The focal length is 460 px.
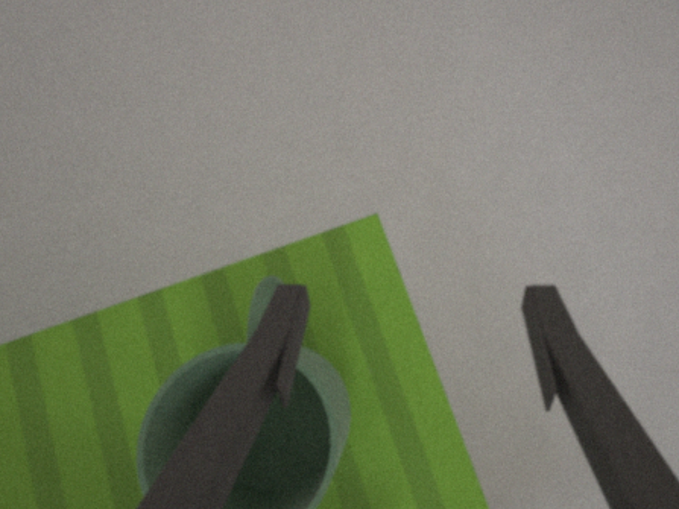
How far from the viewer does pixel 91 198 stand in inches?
48.98

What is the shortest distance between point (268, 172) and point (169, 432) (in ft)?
3.357

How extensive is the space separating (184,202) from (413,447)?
1061mm

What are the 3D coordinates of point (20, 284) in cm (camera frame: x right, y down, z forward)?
(-75.5, 7.1, 121.6)

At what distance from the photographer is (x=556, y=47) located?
120.7 centimetres

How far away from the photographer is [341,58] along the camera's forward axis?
1.260 m

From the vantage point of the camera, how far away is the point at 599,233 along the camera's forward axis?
3.601 feet

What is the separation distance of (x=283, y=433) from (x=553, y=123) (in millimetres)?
1164

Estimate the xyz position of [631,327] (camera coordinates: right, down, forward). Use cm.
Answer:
(71.5, 17.8, 104.6)

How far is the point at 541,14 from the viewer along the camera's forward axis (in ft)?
4.041

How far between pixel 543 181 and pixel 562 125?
173 mm

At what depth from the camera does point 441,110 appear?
3.947ft

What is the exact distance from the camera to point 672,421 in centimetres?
99.7

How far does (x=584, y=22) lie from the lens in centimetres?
121.5

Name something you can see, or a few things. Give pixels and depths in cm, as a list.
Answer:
- mug (274, 452): 28.6 cm
